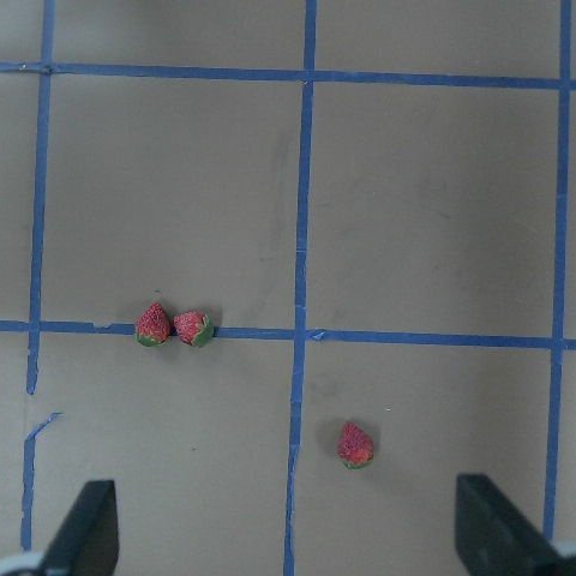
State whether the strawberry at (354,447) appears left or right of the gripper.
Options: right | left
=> right
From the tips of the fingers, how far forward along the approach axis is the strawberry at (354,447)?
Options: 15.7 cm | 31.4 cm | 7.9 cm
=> 31.4 cm
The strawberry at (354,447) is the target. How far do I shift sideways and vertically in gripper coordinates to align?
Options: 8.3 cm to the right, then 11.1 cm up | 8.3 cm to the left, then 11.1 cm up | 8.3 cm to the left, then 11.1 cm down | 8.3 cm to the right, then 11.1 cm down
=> 8.3 cm to the right, then 11.1 cm down
